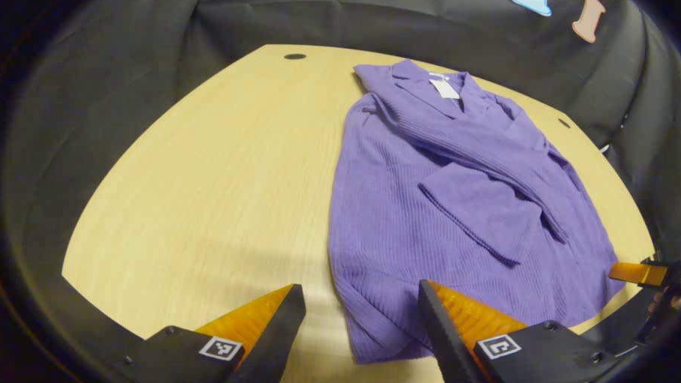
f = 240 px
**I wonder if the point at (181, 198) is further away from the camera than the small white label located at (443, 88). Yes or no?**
no

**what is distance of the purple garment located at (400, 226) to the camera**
22.3 cm

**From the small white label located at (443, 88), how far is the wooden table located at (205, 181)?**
53.6 cm

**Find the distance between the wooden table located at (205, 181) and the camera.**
24.3 cm

